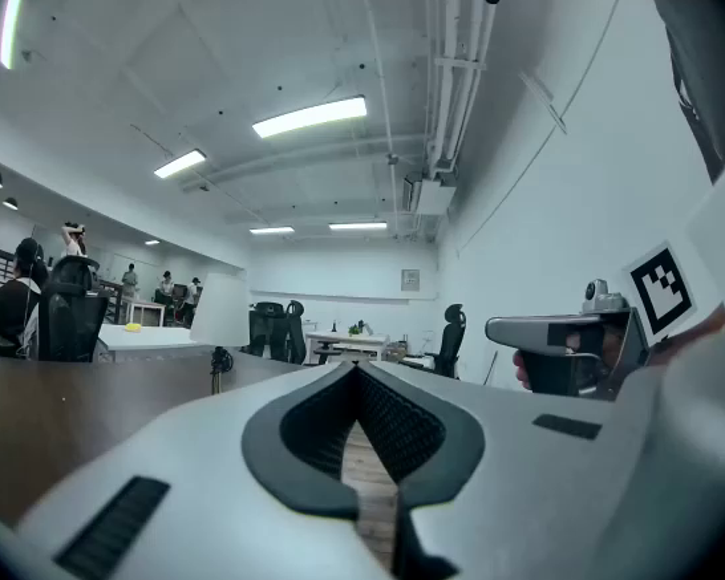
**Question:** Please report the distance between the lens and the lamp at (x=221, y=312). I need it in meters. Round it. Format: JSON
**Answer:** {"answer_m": 0.4}

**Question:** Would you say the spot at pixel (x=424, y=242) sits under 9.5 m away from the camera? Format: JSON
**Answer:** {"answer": true}

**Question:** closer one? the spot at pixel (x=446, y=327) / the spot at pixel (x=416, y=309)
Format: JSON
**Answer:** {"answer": "spot at pixel (x=446, y=327)"}

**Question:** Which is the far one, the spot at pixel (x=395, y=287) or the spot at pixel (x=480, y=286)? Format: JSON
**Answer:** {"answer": "spot at pixel (x=395, y=287)"}

